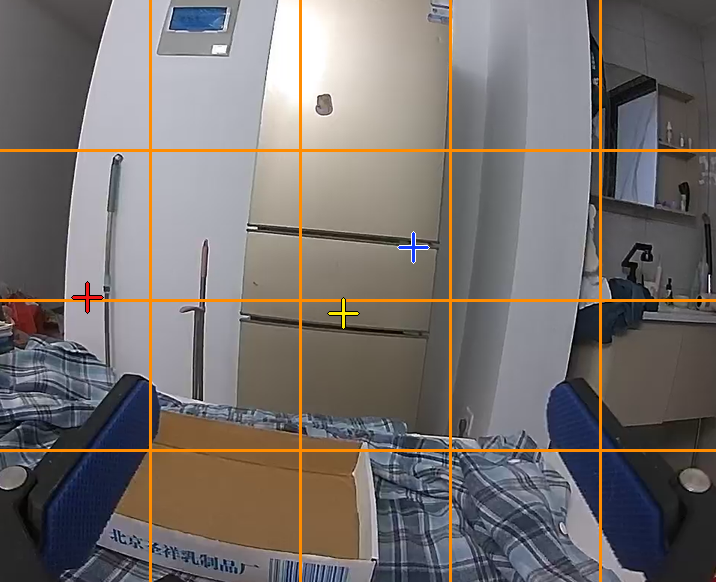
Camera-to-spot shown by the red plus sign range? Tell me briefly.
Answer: Estimated at 5.7 ft.
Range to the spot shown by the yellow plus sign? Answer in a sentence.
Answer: The camera is 4.1 ft from the spot shown by the yellow plus sign.
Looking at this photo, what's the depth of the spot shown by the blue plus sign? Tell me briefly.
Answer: Depth: 4.0 ft.
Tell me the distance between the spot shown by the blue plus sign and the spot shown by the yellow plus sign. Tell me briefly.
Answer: About 0.9 ft apart.
